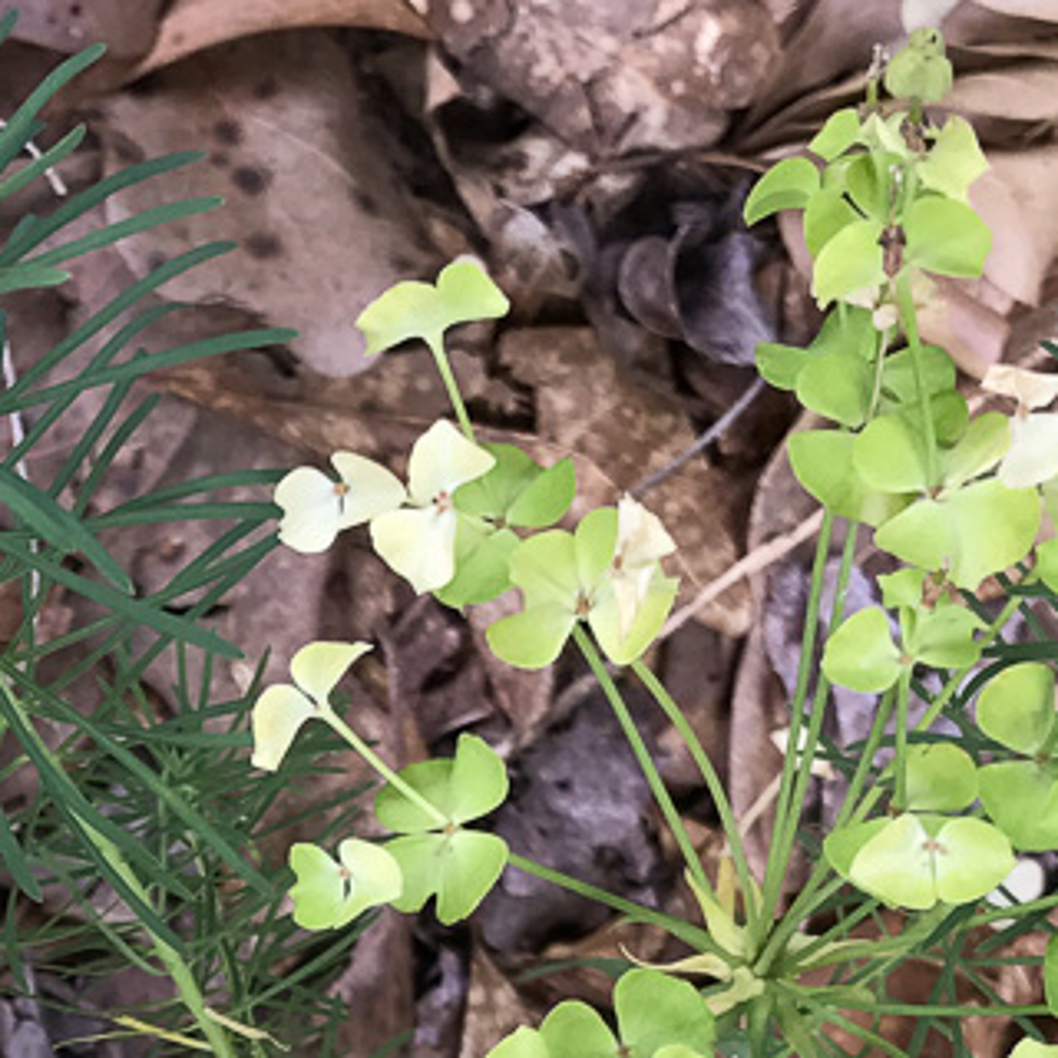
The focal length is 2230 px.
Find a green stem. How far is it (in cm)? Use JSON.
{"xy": [517, 857], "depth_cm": 21.4}
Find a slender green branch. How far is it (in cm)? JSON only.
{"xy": [646, 762], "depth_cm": 19.8}
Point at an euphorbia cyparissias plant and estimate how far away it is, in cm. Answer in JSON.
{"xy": [900, 785], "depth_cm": 18.7}
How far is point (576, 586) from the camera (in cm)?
18.3
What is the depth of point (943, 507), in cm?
17.7
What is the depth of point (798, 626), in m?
0.32
